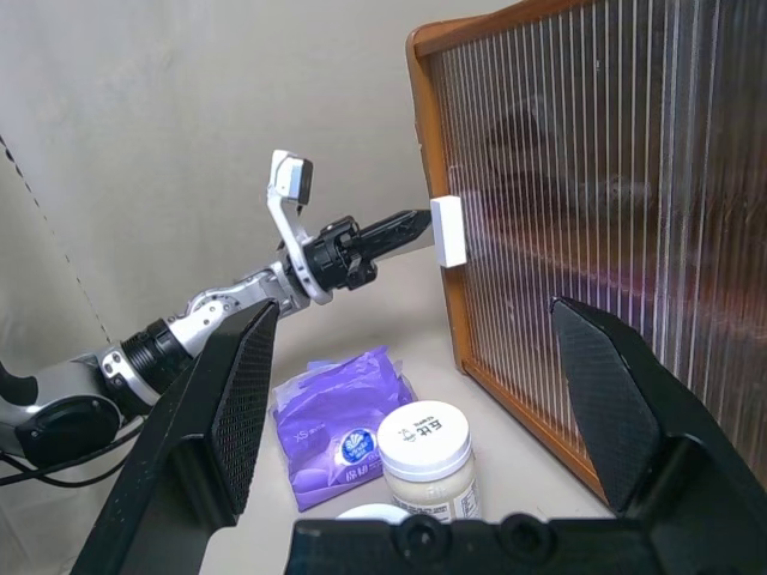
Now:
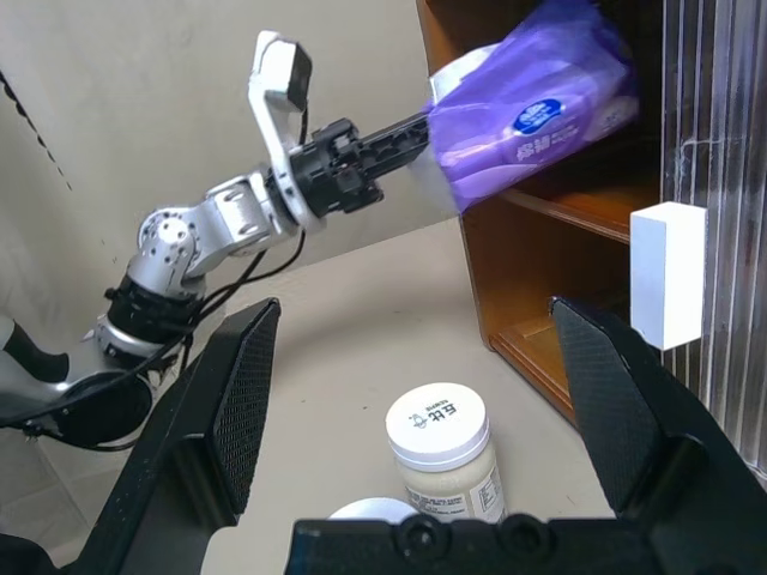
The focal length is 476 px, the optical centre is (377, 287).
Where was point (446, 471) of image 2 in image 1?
[433, 481]
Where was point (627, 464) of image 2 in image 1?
on the gripper
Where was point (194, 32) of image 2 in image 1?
[180, 60]
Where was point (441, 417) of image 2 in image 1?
[428, 432]
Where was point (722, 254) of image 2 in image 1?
[669, 292]
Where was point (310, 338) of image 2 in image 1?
[290, 360]
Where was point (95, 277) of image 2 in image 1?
[62, 295]
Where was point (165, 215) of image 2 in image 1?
moved
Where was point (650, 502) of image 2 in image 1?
on the gripper
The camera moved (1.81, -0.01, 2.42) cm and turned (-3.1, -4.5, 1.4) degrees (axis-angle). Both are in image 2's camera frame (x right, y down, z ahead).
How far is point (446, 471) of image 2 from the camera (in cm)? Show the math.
Same point in image 1: (433, 481)
Lens distortion: small
Without the rotation = (433, 481) rotated by (3.1, 4.5, -1.4) degrees = (474, 452)
Shift in x = 474 - 446 = 28 px
Pixels from centre = 474 - 377 = 97 px
Depth = (focal length · move right - pixels from centre · move ahead) / shift = (476 · 1.81 - 97 · 2.42) / 28 = (861.56 - 234.74) / 28 = 626.82 / 28 = 22.4 cm
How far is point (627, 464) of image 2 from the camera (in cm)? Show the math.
Same point in image 1: it moves with the camera, so can't triangulate
Depth by eye ≈ 7.6 cm
